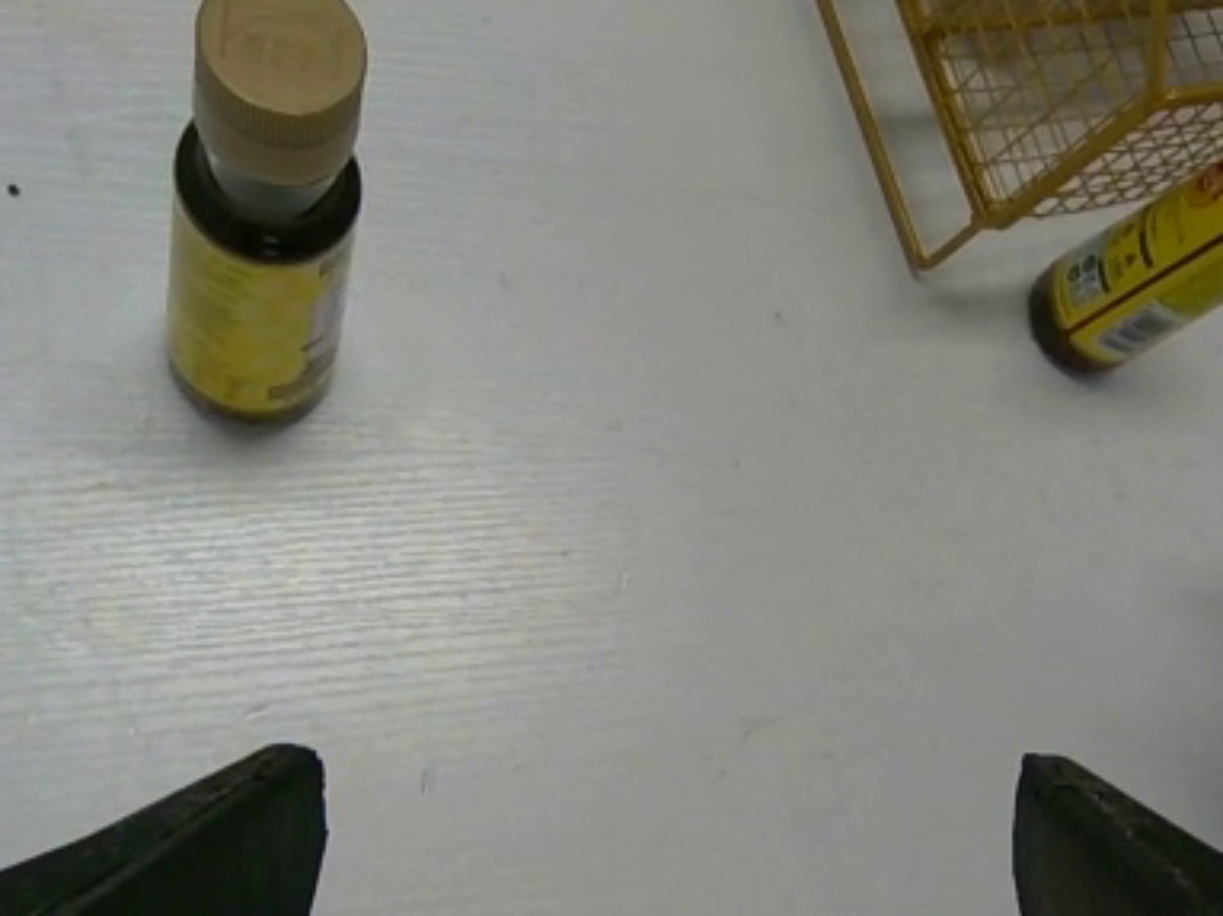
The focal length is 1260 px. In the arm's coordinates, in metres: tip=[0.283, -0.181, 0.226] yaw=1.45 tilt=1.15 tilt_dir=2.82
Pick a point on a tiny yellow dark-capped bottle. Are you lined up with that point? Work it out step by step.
Tiny yellow dark-capped bottle: pixel (266, 173)
Going straight down, the gripper lands at: (376, 852)
Error right in the picture: about -0.048 m
Error up in the picture: about 0.114 m
Picture right, in the arm's axes = (cos(yaw), sin(yaw)) = (cos(1.45), sin(1.45)) = (0.121, 0.993)
Picture up, in the arm's axes = (-sin(yaw), cos(yaw)) = (-0.993, 0.121)
Move = error right * picture right + error up * picture up = -0.048 * (0.121, 0.993) + 0.114 * (-0.993, 0.121) = (-0.119, -0.034) m
New position = tip + move = (0.283, -0.181) + (-0.119, -0.034) = (0.164, -0.215) m
Distance to move = sqrt((-0.119)^2 + (-0.034)^2) = 0.124 m
Lined up (within 0.02 m)? 0.124 >= 0.02, so no
